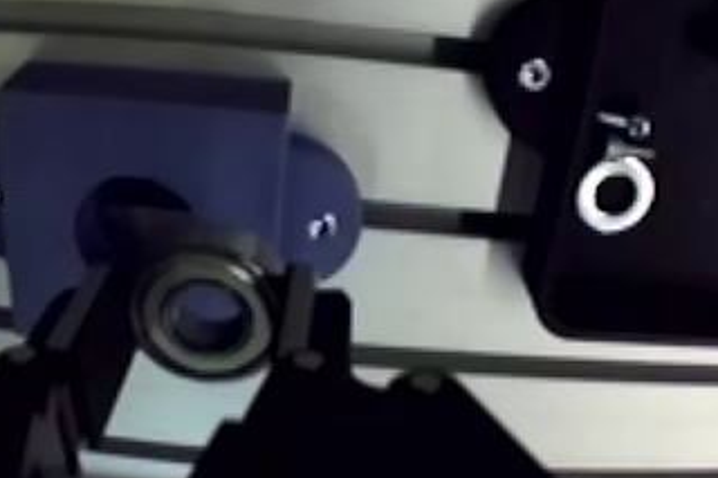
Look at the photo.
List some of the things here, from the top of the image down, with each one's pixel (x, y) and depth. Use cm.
1. small metal screw: [535, 75]; 21.8 cm
2. small metal screw: [636, 126]; 22.2 cm
3. metal washer: [631, 167]; 23.3 cm

